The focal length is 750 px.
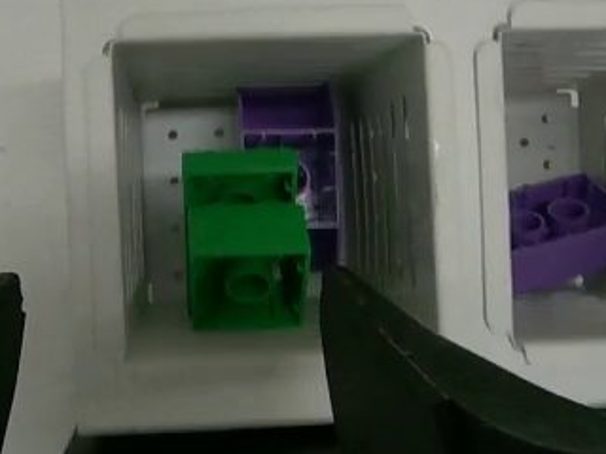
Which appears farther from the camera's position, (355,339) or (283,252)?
(283,252)

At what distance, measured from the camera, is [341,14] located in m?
0.175

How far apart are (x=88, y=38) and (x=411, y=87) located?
8.0 centimetres

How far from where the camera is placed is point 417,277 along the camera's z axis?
192mm

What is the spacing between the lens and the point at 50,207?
0.291 metres

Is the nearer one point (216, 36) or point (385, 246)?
point (216, 36)

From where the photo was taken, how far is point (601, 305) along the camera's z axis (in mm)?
246

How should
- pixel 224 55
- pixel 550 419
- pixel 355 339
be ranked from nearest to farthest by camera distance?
1. pixel 550 419
2. pixel 355 339
3. pixel 224 55

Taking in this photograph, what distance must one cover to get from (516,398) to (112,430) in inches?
4.40

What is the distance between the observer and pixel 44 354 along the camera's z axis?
29.3cm

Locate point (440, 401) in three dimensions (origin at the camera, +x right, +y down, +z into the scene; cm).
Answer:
(1.5, 1.9, 8.5)

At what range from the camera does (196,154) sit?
0.205 metres

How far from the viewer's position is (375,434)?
108mm

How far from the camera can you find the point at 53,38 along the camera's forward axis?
0.288 m

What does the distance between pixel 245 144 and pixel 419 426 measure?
0.529ft

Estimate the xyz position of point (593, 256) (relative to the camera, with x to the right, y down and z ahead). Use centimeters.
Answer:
(9.5, 0.9, 26.4)

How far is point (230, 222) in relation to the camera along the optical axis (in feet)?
0.656

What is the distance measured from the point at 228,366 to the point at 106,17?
86mm

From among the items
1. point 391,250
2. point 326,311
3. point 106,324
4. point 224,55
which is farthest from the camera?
point 391,250

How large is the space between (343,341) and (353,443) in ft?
0.054

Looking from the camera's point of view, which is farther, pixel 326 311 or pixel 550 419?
pixel 326 311

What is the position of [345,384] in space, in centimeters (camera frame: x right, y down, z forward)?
(0.7, 2.6, 12.8)

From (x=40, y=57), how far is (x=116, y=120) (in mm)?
138
